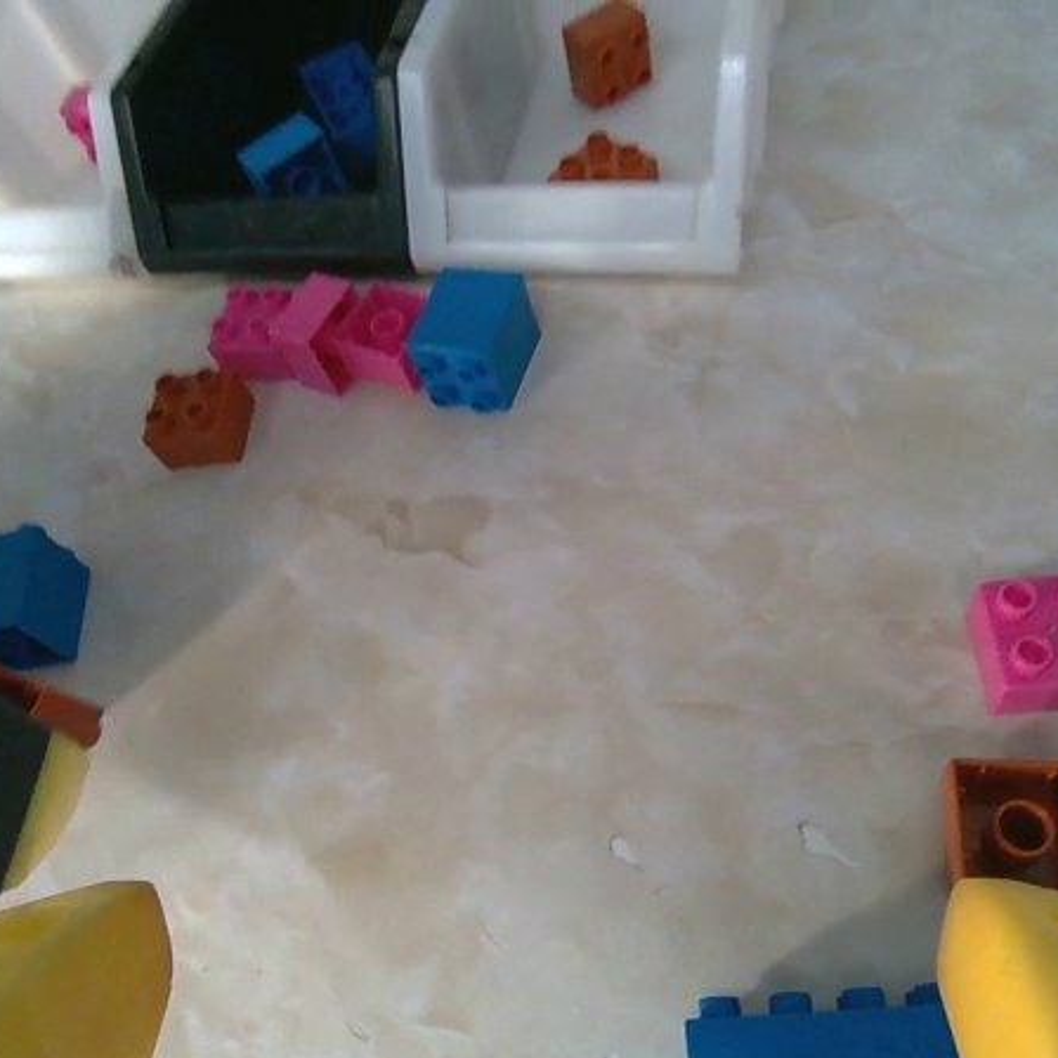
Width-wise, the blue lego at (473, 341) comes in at 4 cm.
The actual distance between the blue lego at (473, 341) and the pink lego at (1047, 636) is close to 20 cm.
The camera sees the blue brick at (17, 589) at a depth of 31 cm.
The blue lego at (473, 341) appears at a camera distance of 32 cm.
